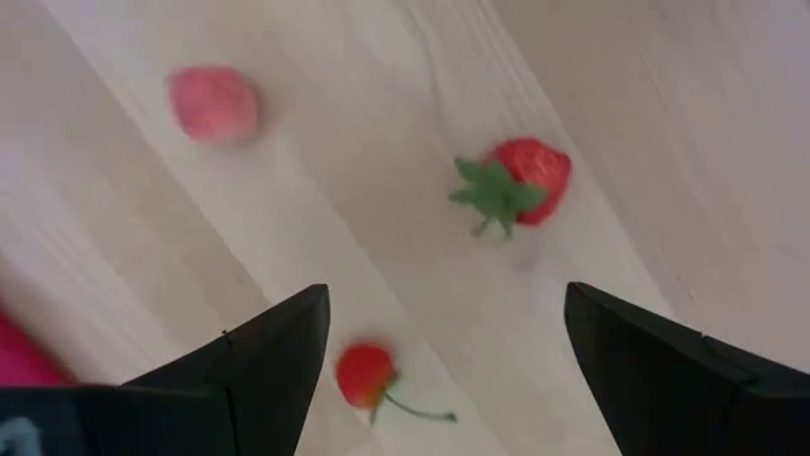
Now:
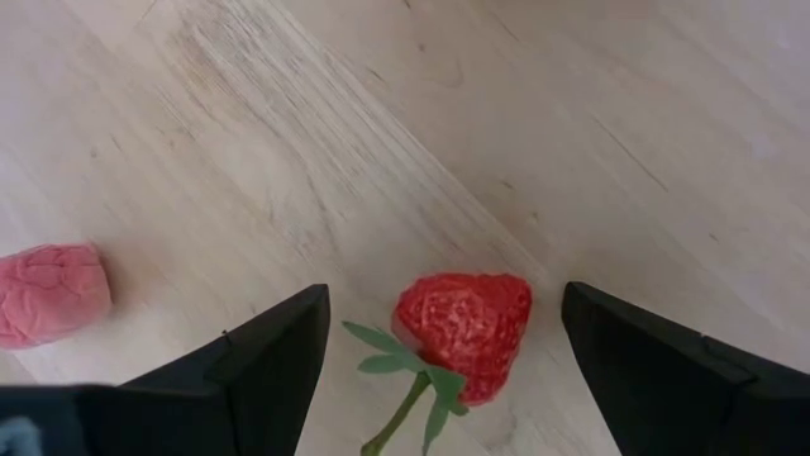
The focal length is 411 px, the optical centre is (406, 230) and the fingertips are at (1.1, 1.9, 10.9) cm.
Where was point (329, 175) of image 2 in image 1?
[445, 53]
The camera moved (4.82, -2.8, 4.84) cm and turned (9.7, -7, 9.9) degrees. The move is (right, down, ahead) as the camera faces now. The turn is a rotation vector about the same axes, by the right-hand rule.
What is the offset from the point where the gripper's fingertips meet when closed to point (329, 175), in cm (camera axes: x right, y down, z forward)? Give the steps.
In image 1: (445, 53)
Lens distortion: small
Without the rotation = (445, 53) rotated by (-9.7, 7, -9.9) degrees = (469, 120)
Shift in x = 469 - 329 = 140 px
Pixels from centre = 469 - 406 = 63 px
Depth = (focal length · move right - pixels from centre · move ahead) / shift = (411 · 4.82 - 63 · 4.84) / 140 = (1981.02 - 304.92) / 140 = 1676.1 / 140 = 12.0 cm
Right of the camera = (x - centre x) · depth / focal length = (329 - 406) · 12.0 / 411 = -2.2 cm
Down from the camera = (y - centre y) · depth / focal length = (175 - 230) · 12.0 / 411 = -1.6 cm
Offset = (right, down, depth) - fingertips = (-2.2, -1.6, 12.0) - (1.1, 1.9, 10.9) = (-3.3, -3.5, 1.1) cm
Between the fingers? no
